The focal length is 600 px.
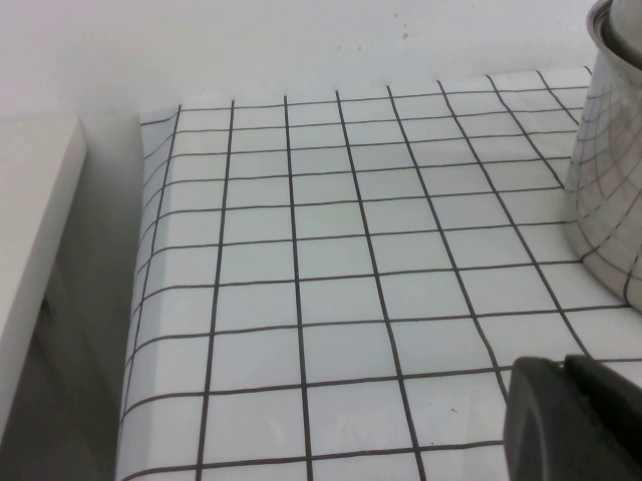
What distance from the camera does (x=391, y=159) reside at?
447mm

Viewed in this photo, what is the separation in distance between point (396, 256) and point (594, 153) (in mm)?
121

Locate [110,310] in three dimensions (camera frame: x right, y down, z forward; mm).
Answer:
(-218, 65, 643)

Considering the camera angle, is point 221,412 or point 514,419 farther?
point 221,412

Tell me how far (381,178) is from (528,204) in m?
0.099

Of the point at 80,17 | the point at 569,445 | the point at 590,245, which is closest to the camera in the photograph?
the point at 569,445

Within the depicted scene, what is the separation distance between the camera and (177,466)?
0.866 ft

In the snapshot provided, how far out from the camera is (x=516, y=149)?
0.455m

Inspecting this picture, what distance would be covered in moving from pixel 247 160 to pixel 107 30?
155mm

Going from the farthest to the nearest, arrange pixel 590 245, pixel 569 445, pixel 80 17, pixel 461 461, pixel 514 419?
pixel 80 17, pixel 590 245, pixel 461 461, pixel 514 419, pixel 569 445

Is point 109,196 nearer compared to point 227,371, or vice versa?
point 227,371

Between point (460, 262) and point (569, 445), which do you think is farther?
point (460, 262)

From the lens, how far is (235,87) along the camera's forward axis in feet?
1.716

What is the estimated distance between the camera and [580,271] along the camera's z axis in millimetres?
351

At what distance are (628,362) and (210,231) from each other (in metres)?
0.247

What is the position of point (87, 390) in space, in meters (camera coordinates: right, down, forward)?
(-0.240, 0.148, 0.638)

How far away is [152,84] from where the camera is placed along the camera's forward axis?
1.668 feet

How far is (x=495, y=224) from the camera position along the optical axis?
15.12 inches

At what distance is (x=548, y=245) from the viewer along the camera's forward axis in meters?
0.369

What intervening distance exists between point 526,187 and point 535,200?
0.051 ft

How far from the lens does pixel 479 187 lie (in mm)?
417

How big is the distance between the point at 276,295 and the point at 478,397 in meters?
0.121

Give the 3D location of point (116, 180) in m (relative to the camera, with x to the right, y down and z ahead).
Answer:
(-0.182, -0.062, 0.554)
